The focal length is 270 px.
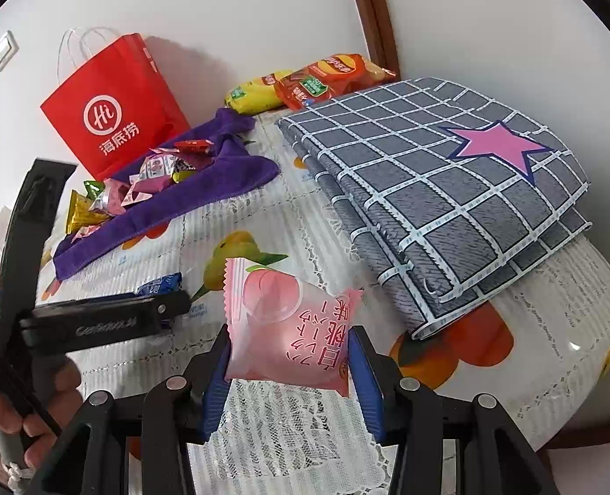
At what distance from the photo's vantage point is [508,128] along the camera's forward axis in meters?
0.21

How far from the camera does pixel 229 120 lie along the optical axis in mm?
388

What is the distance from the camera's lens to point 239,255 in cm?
22.7

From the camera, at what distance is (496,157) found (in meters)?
0.18

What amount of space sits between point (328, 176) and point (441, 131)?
0.13 meters

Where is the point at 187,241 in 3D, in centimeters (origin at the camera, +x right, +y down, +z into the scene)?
(-12.1, -0.7, 26.4)

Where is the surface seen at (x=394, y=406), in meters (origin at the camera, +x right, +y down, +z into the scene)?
(0.027, 0.047, 0.068)

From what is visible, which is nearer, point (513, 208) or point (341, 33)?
point (513, 208)

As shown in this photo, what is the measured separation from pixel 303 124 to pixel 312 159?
5.6 centimetres

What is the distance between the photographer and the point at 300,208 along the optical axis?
248 millimetres

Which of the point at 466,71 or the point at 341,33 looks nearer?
the point at 466,71

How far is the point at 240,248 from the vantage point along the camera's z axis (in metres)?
0.23

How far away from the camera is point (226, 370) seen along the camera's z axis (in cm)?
9.1

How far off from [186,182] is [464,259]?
0.908 ft

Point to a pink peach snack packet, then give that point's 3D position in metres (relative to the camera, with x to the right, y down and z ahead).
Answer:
[288,328], at (-0.006, 0.032, 0.103)

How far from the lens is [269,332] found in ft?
0.34

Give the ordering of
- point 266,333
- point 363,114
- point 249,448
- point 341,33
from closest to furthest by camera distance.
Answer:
point 266,333, point 249,448, point 363,114, point 341,33

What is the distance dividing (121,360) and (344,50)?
704 millimetres
